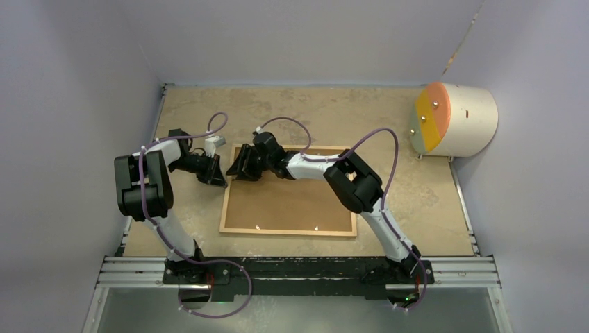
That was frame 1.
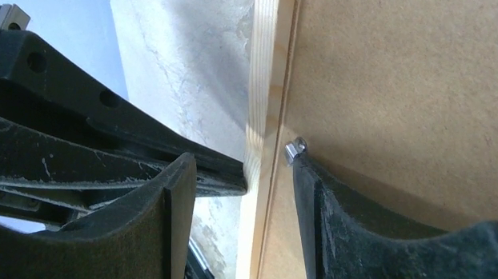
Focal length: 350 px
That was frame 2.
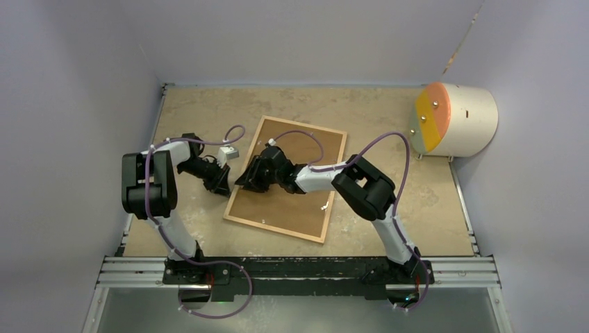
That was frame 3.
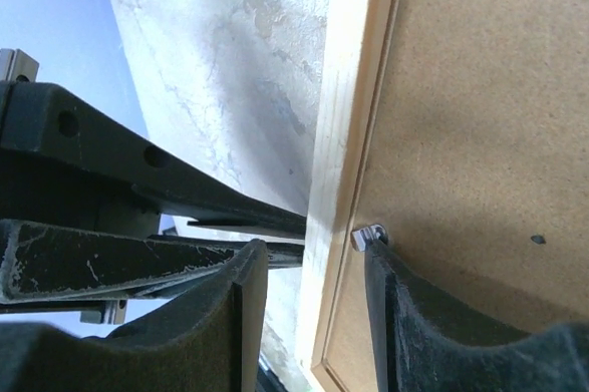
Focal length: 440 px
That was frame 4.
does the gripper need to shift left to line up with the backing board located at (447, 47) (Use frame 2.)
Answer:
no
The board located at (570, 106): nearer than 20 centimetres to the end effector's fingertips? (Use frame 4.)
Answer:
yes
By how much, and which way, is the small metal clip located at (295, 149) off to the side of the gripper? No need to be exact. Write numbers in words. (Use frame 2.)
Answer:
right two centimetres
